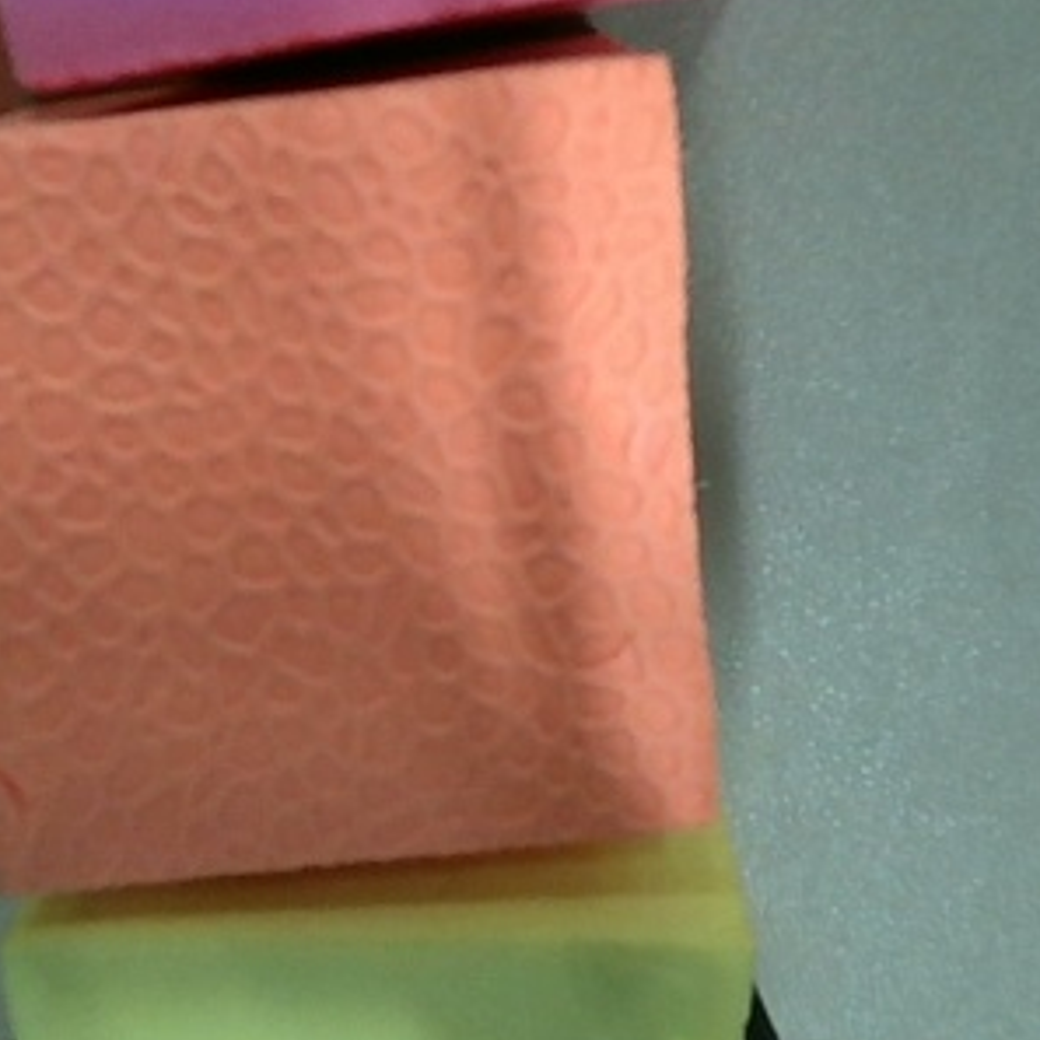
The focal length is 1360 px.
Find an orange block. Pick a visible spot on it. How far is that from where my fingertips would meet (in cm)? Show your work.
Where the fingertips would meet: at (416, 961), depth: about 16.4 cm
Orange block: at (281, 393), depth: about 9.9 cm
Ahead = object depth - fingertip depth = 9.9 - 16.4 = -6.5 cm
Right of the fingertips: about -0.5 cm
Down from the fingertips: about -6.5 cm
Distance = sqrt(ahead^2 + right^2 + down^2) = sqrt((-6.5)^2 + (-0.5)^2 + (-6.5)^2) = 9.2 cm
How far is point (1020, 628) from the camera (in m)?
0.172
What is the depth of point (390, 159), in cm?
9.4
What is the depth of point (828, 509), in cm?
16.7
